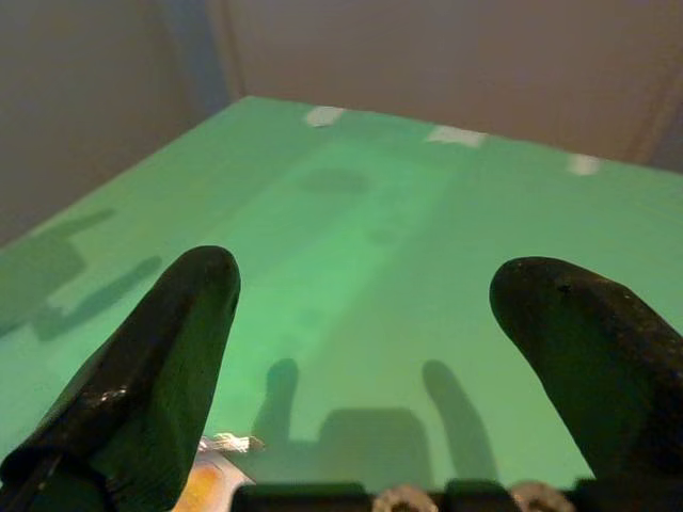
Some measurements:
**Question:** From the camera, how far is point (149, 89)? A rough figure will do.
**Answer:** 844 mm.

**Question:** How far does the keys at (219, 447) lie from the point of view of this shot? A rough figure will do.
**Answer:** 194 mm.

**Question:** Depth reading at point (17, 296)? A rough figure will do.
**Answer:** 271 mm.

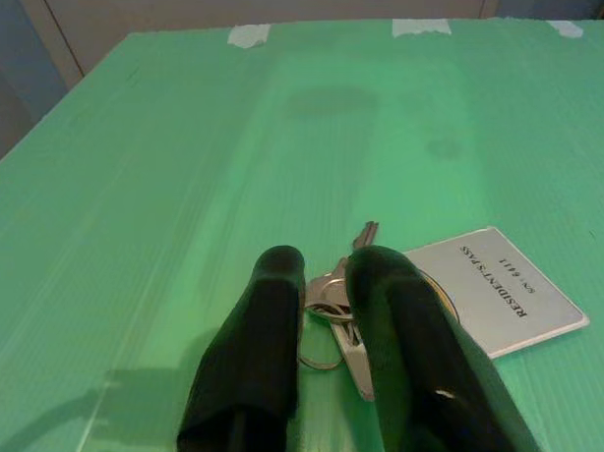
**Question:** From the camera, how far is point (593, 249)? A rough figure will do.
**Answer:** 171 mm.

**Question:** How far does the white tag at (500, 289) lie from the point of view of this shot? A rough figure will do.
**Answer:** 147 mm.

**Question:** Depth reading at point (546, 70)? A rough figure will do.
**Answer:** 275 mm.

